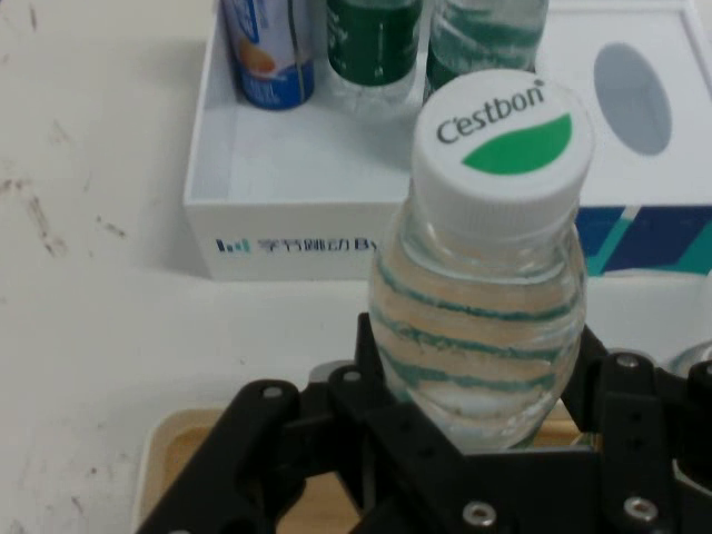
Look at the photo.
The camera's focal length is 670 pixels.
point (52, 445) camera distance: 36.3 centimeters
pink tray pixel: Pink tray not found
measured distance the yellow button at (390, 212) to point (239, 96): No yellow button visible
